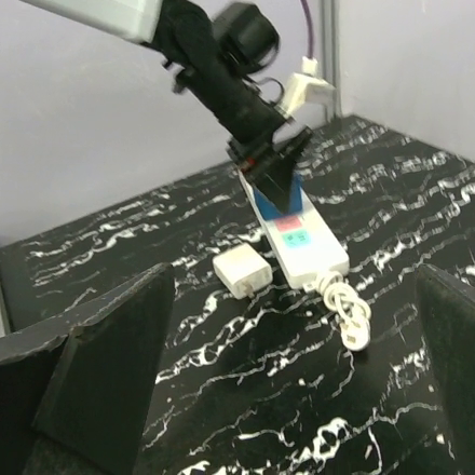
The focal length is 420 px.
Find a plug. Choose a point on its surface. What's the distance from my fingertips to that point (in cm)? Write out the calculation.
Where the fingertips would meet: at (292, 275), depth ≈ 14.9 cm
Plug: at (242, 269), depth ≈ 52.0 cm
Ahead = object depth - fingertip depth = 52.0 - 14.9 = 37.1 cm
Right of the fingertips ≈ -6.6 cm
Down from the fingertips ≈ 4.1 cm
Distance = √(ahead² + right² + down²) = √(37.1² + (-6.6)² + 4.1²) = 37.9 cm
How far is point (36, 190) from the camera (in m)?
0.70
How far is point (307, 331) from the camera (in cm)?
47.4
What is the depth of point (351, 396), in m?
0.41
